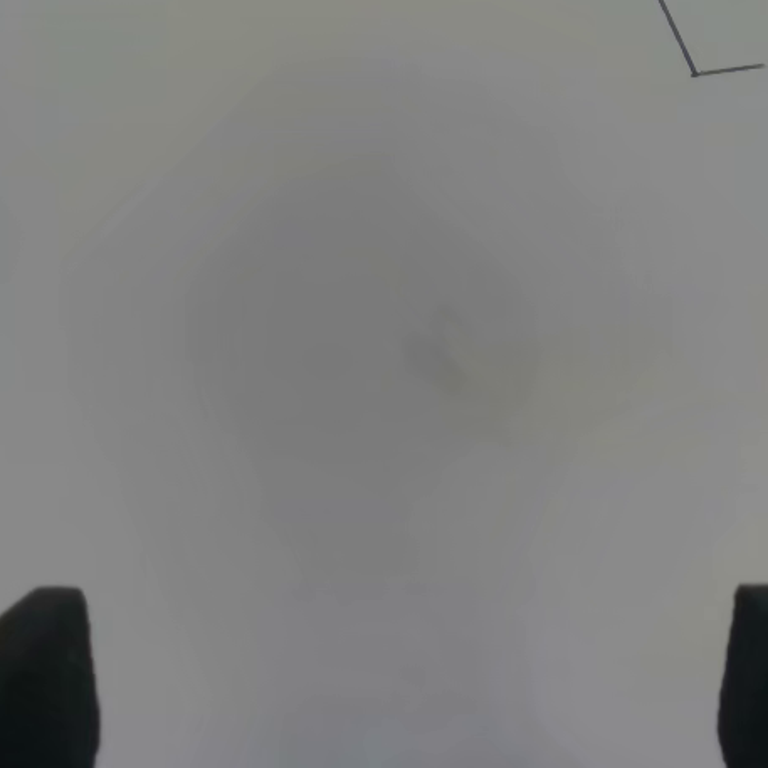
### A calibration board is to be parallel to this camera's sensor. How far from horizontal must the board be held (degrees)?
About 33 degrees

